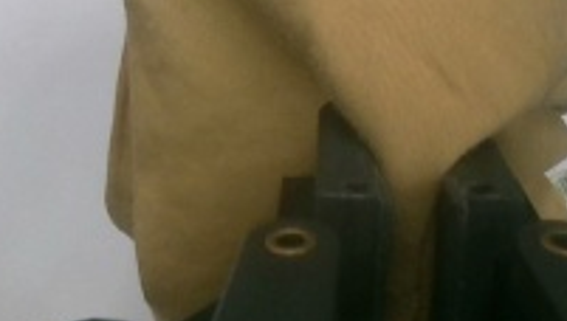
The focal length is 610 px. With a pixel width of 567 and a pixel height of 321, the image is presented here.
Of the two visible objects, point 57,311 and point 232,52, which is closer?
point 232,52

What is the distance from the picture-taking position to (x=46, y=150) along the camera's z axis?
0.300m

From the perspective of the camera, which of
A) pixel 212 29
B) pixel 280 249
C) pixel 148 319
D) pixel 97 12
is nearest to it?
pixel 280 249

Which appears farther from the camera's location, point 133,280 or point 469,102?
point 133,280

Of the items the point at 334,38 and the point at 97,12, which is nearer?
the point at 334,38

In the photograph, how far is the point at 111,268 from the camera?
0.282m

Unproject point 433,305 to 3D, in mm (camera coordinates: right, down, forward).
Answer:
(21, 20, 87)

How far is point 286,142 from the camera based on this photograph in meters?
0.105

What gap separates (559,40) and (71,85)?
264mm

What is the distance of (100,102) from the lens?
30.9 cm

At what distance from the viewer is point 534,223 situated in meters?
0.075

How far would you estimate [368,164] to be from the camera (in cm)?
8.5

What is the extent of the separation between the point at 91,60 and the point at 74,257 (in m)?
0.100

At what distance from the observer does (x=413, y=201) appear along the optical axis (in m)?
0.087

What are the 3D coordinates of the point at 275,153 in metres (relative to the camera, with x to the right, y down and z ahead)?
(-0.001, -0.001, 0.106)

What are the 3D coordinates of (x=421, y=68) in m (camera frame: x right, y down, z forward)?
(0.020, -0.013, 0.087)

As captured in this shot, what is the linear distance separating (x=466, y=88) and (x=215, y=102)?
0.040 metres

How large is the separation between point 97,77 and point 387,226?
0.852 ft

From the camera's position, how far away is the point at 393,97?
3.39 inches

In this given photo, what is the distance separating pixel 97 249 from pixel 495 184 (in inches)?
9.29

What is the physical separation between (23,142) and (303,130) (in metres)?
0.233

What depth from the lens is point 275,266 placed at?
69 mm

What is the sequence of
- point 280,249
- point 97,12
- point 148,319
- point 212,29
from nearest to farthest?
point 280,249
point 212,29
point 148,319
point 97,12
